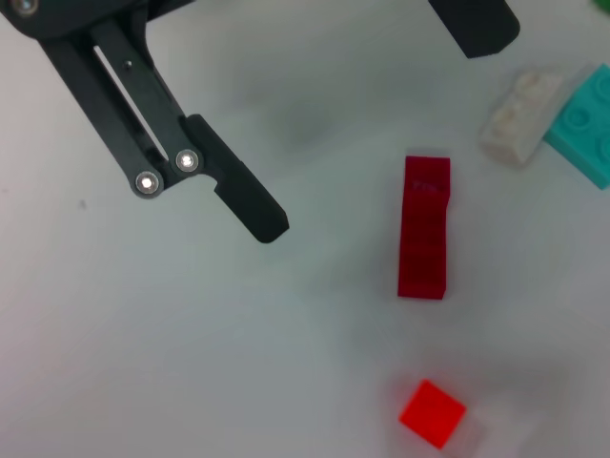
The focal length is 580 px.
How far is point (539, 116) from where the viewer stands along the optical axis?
21.0cm

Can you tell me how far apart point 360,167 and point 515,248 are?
0.205 ft

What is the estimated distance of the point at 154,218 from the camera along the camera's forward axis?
0.220 m

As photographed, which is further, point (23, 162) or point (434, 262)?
point (23, 162)

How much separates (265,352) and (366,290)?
4.2 cm

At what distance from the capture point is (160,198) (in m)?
0.222

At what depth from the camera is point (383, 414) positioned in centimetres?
19.5

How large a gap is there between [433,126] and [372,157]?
0.026 metres

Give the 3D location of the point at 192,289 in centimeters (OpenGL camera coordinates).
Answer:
(-4.3, -2.1, -21.2)

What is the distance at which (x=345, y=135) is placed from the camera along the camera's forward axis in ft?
0.723

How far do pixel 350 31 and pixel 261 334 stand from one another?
123mm

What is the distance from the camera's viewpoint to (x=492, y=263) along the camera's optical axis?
0.204 meters

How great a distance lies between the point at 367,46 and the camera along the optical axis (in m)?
0.227

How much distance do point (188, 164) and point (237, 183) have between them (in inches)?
0.51

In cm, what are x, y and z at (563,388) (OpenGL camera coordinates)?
(8.3, -5.2, -19.2)

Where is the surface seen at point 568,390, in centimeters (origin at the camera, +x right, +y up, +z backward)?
(8.5, -5.2, -19.2)

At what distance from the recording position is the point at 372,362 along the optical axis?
0.199 m

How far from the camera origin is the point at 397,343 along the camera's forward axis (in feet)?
0.657
